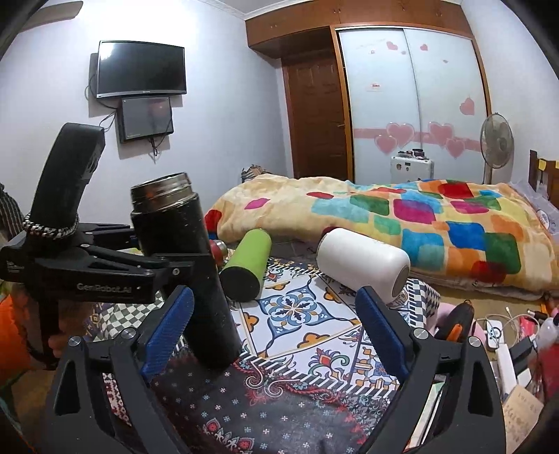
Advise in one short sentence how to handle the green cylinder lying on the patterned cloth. Grip it gently around its middle and keep it from rolling as you lift.
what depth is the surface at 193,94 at About 1.434 meters.
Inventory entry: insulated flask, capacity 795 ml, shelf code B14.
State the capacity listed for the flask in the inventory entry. 795 ml
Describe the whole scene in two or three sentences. A bedroom is seen from behind a black gripper, with a dark cylindrical container, a green cylinder and a white cylinder on a patterned cloth in front. Behind them is a bed with a bright patchwork-style cover. Two dark screens hang on the left wall, and a brown door and a pale wardrobe with pink hearts stand at the back.
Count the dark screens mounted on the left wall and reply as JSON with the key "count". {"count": 2}
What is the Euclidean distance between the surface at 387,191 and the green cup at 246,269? About 0.725 meters.
